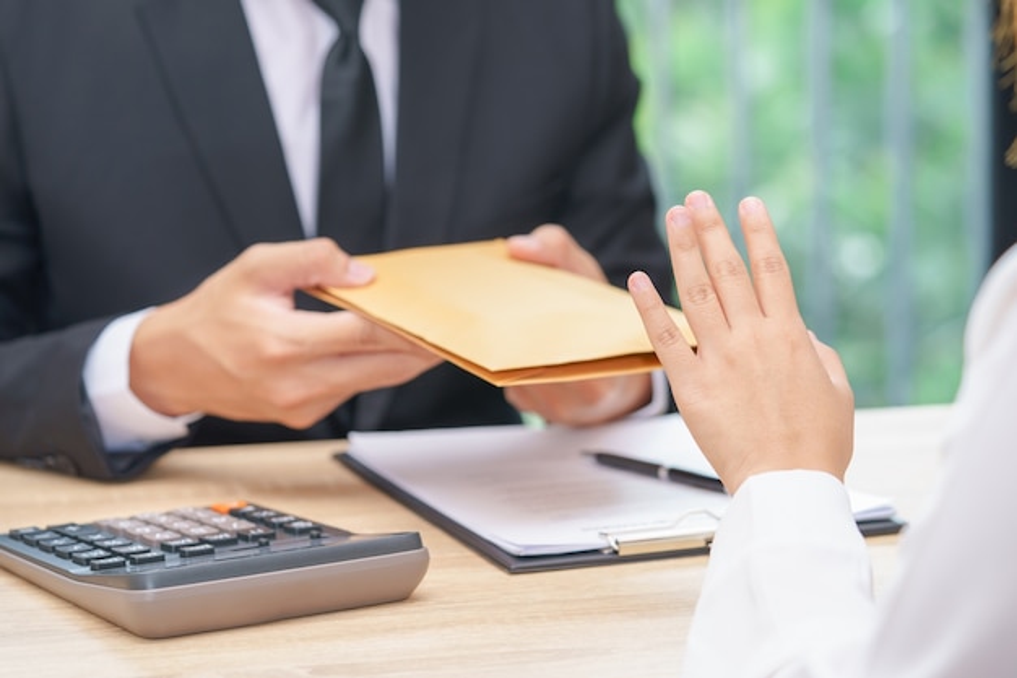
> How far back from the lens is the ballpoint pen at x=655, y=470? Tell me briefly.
Roughly 1.27 m.
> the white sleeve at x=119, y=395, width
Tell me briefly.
Around 0.08 m across.
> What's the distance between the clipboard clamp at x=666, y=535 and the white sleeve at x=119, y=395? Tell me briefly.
Around 0.42 m, point to point.
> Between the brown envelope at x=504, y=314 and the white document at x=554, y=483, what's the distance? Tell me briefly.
I'd say 0.11 m.
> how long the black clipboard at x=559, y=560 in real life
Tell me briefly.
Roughly 0.29 m.
